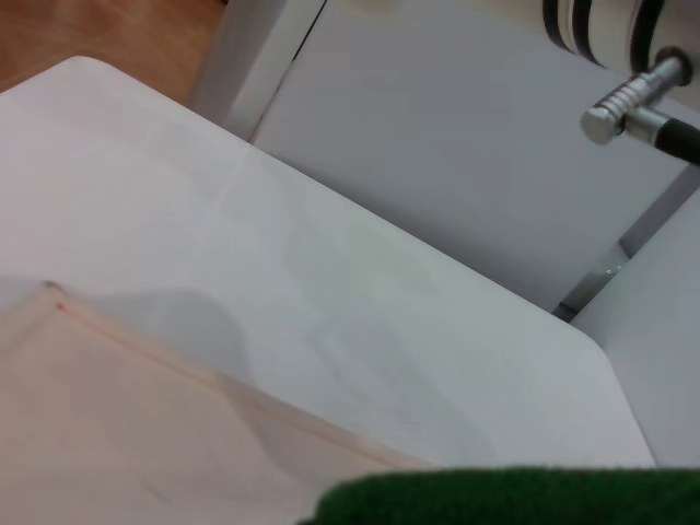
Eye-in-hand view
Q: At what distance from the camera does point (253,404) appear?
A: roughly 0.355 m
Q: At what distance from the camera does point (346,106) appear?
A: roughly 0.613 m
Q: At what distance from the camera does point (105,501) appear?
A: roughly 0.268 m
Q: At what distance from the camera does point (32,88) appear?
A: roughly 0.486 m
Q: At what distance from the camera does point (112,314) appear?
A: roughly 0.351 m
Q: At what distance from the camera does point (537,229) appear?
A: roughly 0.684 m
